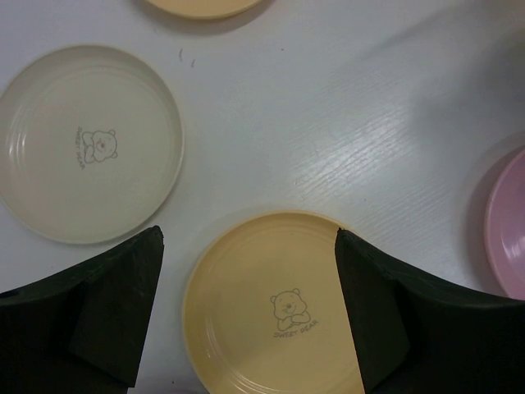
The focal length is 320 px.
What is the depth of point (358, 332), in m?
0.114
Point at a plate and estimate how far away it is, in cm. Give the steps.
Pixel: (92, 139)
Edge pixels: (91, 46), (91, 242)
Span in pixels = 242 − 46 = 196 px
Physical span ≈ 19.8 cm
Distance from the camera = focal length × physical span / span in pixels = 320 × 19.8 / 196 = 32.3 cm
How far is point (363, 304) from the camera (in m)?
0.108
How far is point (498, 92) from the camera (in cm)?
32.7
